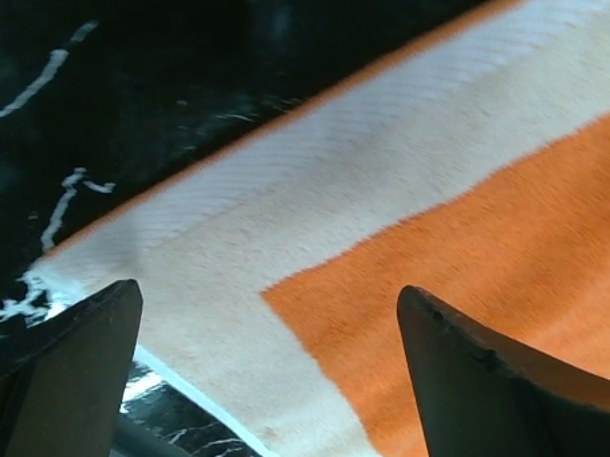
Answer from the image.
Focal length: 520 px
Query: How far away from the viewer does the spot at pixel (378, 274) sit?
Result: 184mm
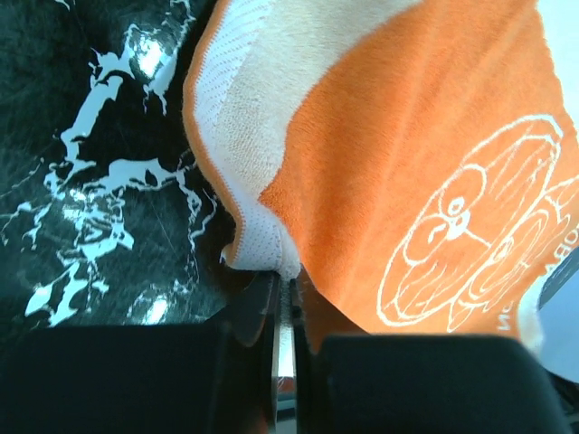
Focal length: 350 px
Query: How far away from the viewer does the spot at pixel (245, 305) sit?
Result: 92mm
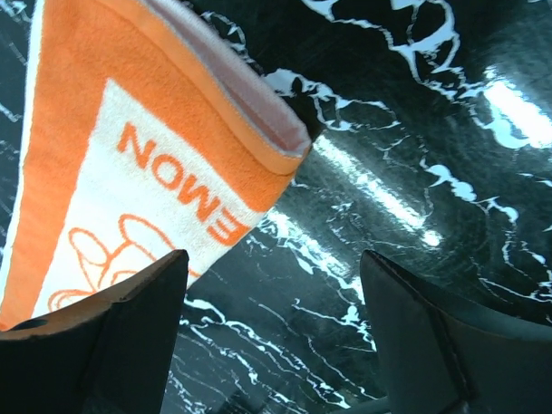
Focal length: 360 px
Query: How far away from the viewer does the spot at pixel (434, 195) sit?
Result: 192mm
